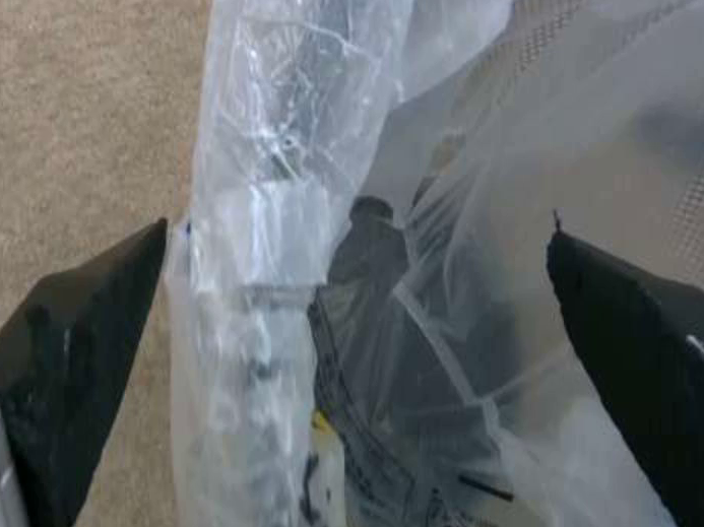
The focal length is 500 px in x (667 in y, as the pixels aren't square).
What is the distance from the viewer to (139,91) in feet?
1.116

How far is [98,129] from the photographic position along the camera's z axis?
330mm

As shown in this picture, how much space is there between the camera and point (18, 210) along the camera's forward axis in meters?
0.310

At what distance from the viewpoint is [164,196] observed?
0.337m

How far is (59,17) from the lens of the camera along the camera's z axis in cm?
33.2

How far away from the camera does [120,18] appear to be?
1.124 ft

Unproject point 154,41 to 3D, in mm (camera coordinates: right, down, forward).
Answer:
(-144, -122, 347)

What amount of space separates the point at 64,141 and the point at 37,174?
24 mm

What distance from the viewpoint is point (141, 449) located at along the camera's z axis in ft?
1.033

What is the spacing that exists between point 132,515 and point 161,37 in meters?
0.250

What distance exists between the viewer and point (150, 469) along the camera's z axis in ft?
1.033

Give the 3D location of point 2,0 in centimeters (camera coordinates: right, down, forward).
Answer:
(-24.5, -13.9, 32.3)

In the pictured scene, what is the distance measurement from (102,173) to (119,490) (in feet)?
0.525

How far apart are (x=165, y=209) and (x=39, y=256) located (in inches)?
3.31

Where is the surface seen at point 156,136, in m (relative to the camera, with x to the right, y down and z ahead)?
(-0.139, -0.068, 0.339)

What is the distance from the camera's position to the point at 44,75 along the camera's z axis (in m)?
0.324
